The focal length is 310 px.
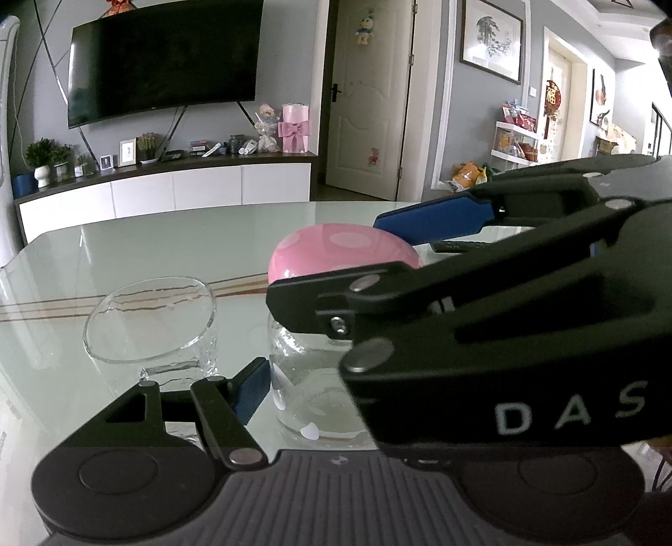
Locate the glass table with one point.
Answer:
(147, 252)

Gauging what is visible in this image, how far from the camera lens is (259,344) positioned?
24.3 centimetres

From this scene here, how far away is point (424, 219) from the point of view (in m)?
0.129

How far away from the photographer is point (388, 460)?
59 millimetres

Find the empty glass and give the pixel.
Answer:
(151, 323)

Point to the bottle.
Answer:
(311, 378)
